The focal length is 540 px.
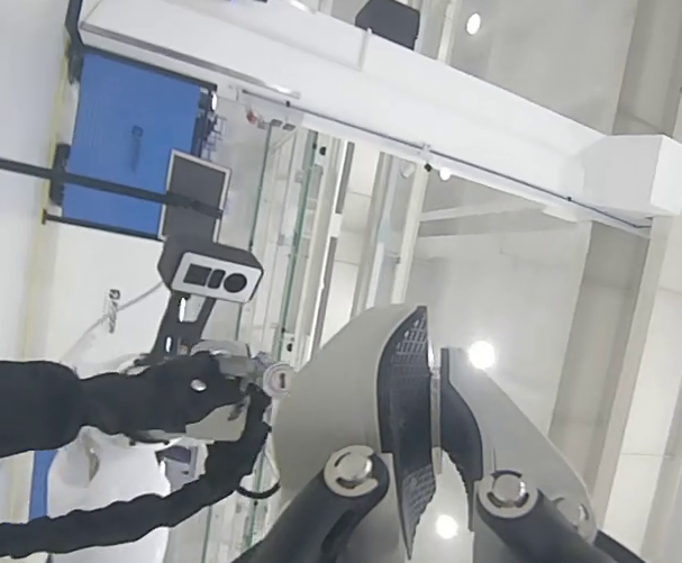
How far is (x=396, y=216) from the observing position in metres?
5.544

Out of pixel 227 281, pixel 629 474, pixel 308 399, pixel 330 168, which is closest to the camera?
pixel 308 399

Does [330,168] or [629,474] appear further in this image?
[330,168]

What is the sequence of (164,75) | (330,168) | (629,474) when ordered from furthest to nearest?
(330,168) → (164,75) → (629,474)

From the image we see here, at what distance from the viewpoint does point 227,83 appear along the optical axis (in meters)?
4.457

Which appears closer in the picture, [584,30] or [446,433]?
[446,433]

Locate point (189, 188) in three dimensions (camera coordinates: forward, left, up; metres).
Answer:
(2.555, 0.661, 0.405)

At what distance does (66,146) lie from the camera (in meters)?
4.428

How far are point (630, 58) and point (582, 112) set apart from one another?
556 millimetres

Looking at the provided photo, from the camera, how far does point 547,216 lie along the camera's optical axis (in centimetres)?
462.8

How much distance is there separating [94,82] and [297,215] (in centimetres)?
210.9

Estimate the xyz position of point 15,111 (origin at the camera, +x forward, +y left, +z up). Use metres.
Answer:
(3.553, 1.913, 0.993)

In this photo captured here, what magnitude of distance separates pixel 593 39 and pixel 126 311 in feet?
14.784

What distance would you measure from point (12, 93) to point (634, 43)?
446.6cm

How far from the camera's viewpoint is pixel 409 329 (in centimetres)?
12.2

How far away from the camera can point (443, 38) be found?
5.260 metres

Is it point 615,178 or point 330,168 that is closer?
point 615,178

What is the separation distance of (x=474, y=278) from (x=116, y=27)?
3496 mm

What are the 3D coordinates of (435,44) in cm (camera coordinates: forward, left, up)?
(547.6, -93.4, 234.1)

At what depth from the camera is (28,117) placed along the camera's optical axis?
3780 mm

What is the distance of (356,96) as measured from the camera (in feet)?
14.574

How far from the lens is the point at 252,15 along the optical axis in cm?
437.2

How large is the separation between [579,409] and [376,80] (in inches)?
125.31
